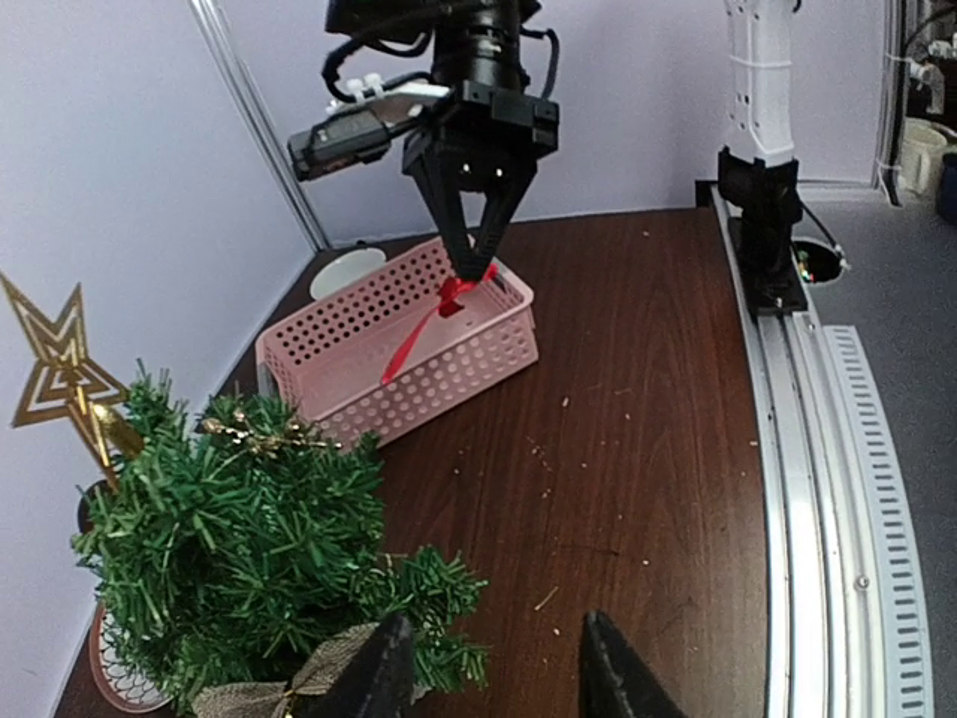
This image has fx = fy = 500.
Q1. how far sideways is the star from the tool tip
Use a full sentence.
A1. Taken left-right from the claw, the star is located 0.156 m left.

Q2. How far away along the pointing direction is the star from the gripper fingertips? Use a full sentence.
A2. Along the gripper's pointing direction, the star lies ahead of the fingertips by 0.059 m.

